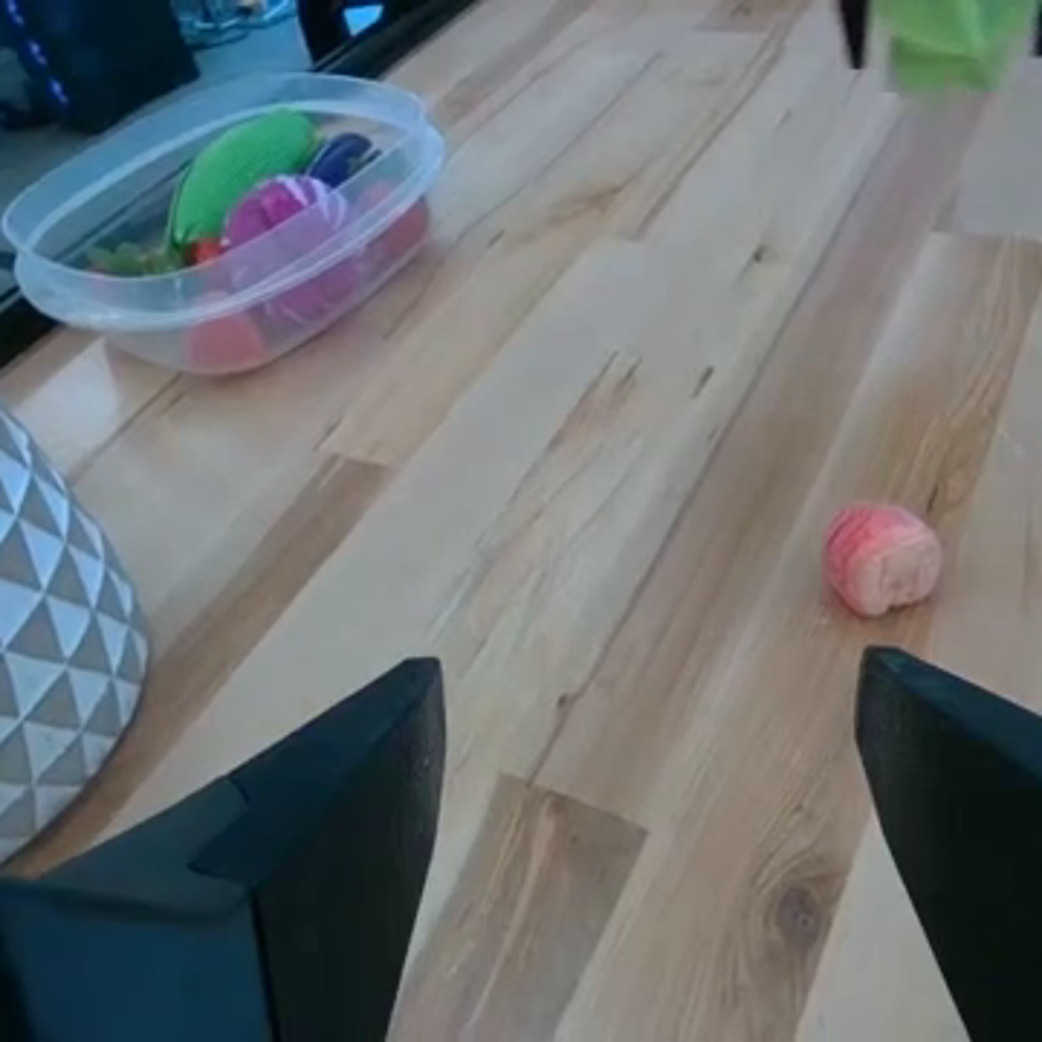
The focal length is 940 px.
After turning this image 90 degrees to the right, is the small pink toy fruit located at (881, 539) in the top or bottom half?
=> Bottom.
A puck slides from the small pink toy fruit located at (881, 539) horizontally toward the left border of the image. Will it go over the image's central vertical line?
=> Yes.
